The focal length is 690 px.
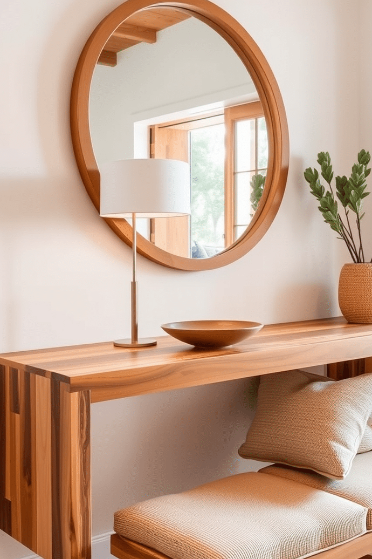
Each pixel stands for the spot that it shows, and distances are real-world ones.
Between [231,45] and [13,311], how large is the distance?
134 centimetres

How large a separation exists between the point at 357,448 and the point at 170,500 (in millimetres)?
647

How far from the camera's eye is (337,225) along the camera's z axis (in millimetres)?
2846

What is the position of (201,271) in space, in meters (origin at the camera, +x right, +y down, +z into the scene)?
(0.06, -0.03, 2.59)

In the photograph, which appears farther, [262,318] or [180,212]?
[262,318]

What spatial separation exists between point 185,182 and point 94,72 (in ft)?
1.65

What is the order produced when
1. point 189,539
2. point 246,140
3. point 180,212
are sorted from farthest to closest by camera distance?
1. point 246,140
2. point 180,212
3. point 189,539

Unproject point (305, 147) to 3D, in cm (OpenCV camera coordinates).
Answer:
(52, -57, 298)

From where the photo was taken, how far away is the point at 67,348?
7.14 ft

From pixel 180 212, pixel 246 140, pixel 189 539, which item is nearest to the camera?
pixel 189 539

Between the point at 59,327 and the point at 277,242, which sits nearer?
the point at 59,327

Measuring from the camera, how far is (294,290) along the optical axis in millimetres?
2952

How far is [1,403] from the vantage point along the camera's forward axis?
78.5 inches

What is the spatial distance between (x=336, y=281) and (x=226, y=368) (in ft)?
4.27

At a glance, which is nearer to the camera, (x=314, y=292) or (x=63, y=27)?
(x=63, y=27)

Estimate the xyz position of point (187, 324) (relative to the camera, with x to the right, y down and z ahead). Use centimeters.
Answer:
(0, 15, 232)

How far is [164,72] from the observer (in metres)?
2.48

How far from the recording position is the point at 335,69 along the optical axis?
313cm

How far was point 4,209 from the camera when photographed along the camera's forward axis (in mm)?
2111

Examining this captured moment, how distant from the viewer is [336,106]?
123 inches

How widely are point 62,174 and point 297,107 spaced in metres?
1.19

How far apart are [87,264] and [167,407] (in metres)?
0.61

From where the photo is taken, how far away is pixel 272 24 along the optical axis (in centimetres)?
285
